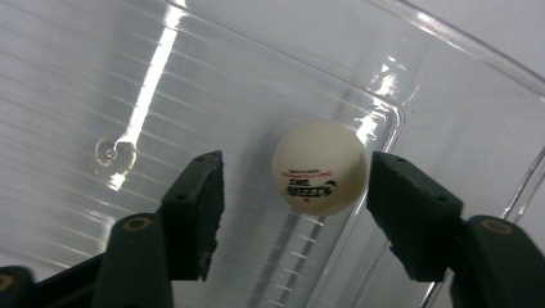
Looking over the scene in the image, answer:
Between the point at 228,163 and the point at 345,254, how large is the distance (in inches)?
3.36

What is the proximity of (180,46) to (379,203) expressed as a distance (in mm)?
112

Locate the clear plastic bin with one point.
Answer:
[450,82]

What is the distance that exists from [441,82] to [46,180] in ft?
0.690

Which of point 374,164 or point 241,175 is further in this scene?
point 241,175

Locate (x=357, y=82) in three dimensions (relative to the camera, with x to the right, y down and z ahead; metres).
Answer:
(0.043, -0.036, 0.142)

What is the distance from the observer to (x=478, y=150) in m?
0.153

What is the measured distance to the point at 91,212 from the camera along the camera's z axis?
14.6 cm

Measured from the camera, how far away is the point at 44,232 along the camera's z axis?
0.147m

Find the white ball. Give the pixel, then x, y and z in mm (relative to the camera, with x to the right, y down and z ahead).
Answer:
(319, 167), at (16, 5, 96)

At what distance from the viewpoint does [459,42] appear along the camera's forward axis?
14.1 centimetres

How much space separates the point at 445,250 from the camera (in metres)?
0.073

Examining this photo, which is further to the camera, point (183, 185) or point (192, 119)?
point (192, 119)

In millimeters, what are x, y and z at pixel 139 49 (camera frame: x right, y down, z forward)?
(-64, -50, 132)

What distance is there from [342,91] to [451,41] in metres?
0.062

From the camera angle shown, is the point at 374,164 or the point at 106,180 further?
the point at 106,180

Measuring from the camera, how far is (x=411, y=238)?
0.255 ft

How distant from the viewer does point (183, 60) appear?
0.440ft

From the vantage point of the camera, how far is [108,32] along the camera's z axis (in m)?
0.131
